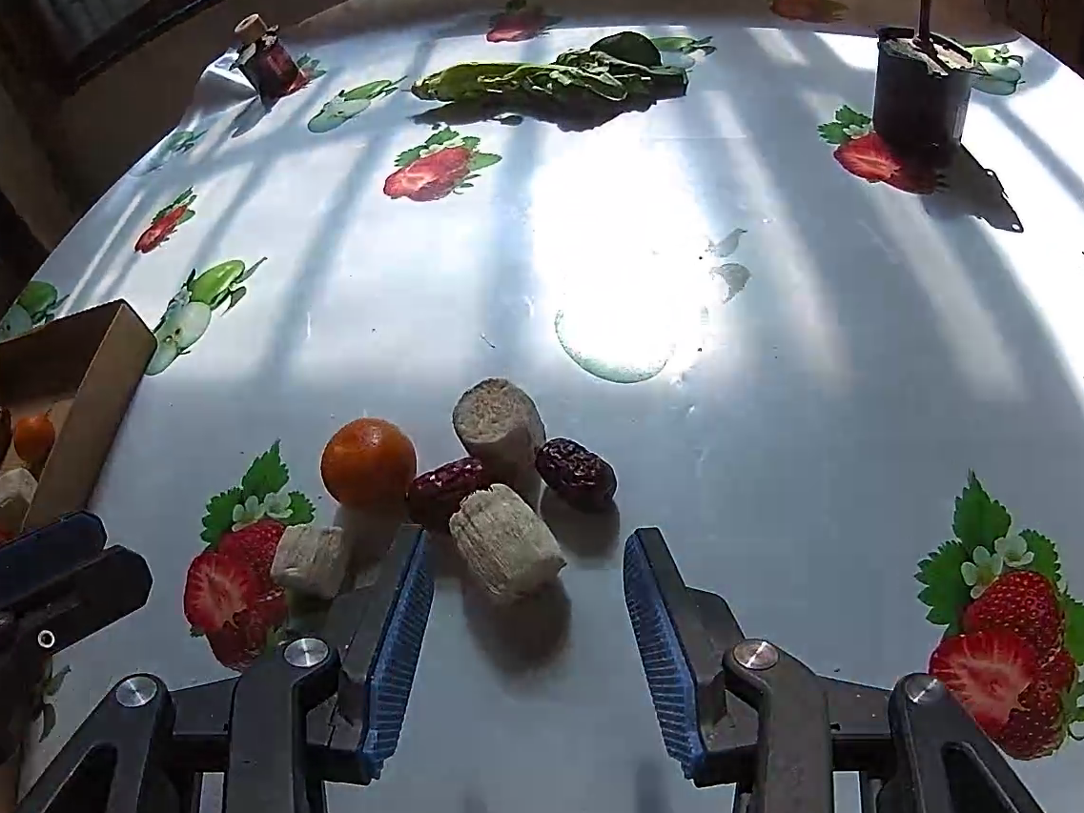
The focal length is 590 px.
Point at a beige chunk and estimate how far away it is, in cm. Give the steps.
Pixel: (509, 549)
Edges: (465, 563), (542, 520)
Apparent size = √((542 − 465)² + (563 − 520)²) = 88 px
True size ≈ 2.4 cm
Depth = focal length × true size ÷ apparent size = 590 × 2.4 ÷ 88 = 16.1 cm
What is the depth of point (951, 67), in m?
0.205
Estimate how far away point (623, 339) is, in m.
0.214
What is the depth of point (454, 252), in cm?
27.0
